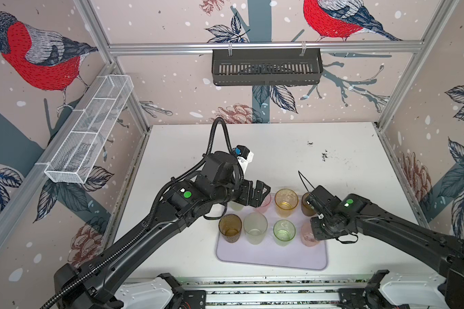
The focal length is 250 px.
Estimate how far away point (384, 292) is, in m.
0.622
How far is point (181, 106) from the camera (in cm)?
118.1
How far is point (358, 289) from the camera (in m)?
0.764
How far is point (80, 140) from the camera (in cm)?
76.1
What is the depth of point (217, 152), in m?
0.568
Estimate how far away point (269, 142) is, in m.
1.154
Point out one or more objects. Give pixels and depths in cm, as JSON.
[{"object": "yellow faceted glass", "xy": [285, 201], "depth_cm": 94.1}, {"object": "pale green short glass", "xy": [235, 206], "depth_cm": 93.9}, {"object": "olive amber textured glass", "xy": [230, 226], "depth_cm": 85.4}, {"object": "tall pale green glass", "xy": [255, 223], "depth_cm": 81.6}, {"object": "pink faceted glass", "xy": [268, 200], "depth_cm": 88.0}, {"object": "small bright green glass", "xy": [284, 230], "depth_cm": 87.4}]
